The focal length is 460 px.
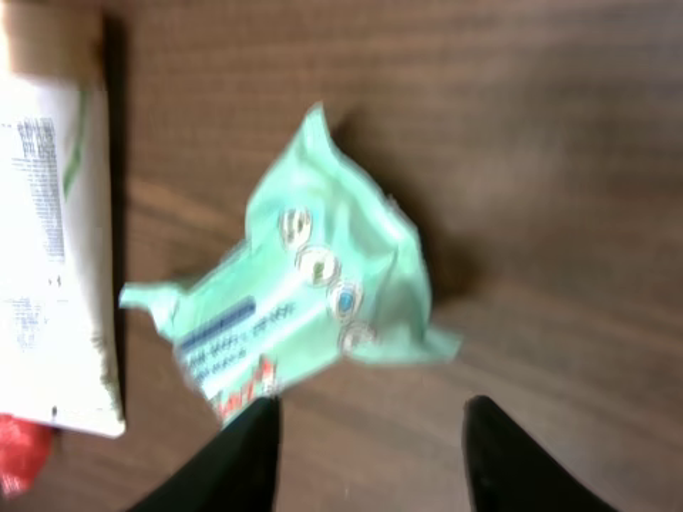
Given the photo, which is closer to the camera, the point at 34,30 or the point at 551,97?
the point at 551,97

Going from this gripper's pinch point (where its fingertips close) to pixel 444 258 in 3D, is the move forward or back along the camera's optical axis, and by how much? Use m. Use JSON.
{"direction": "forward", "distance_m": 0.060}

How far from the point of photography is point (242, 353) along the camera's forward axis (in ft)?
0.54

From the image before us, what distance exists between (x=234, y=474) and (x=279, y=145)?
12.8 centimetres

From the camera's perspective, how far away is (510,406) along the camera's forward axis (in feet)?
0.52

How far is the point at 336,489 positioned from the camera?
0.20m

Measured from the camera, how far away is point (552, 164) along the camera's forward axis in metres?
0.13

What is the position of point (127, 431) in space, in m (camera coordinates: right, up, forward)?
(-0.120, -0.099, 0.267)

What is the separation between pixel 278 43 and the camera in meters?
0.16

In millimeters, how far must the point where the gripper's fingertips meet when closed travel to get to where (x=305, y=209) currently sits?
69

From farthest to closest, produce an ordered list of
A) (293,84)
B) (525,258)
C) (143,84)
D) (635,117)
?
(143,84), (293,84), (525,258), (635,117)

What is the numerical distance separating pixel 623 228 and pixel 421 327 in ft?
0.21

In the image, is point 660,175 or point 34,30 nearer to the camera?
point 660,175

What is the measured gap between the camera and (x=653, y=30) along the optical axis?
0.370 feet

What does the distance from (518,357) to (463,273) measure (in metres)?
0.03

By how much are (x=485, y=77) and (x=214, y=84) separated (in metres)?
0.10

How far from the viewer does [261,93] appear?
17.1 cm

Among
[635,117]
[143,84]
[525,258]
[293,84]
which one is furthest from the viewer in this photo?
[143,84]

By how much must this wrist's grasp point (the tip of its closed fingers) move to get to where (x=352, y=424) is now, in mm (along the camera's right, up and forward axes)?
(-1, -35, 97)

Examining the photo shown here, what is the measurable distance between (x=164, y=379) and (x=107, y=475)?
10.1 centimetres

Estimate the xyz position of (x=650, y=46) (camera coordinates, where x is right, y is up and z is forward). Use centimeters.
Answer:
(8.1, 5.5, 11.4)

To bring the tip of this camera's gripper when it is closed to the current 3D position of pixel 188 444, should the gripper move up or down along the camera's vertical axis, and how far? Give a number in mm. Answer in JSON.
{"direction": "down", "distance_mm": 63}

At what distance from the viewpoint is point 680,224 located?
12.1 cm

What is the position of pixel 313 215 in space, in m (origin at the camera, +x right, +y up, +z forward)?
(-0.008, 0.012, 0.139)

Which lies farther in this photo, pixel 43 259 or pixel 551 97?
pixel 43 259

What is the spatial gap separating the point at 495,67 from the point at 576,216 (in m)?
0.05

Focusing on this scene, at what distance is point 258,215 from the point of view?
0.15 meters
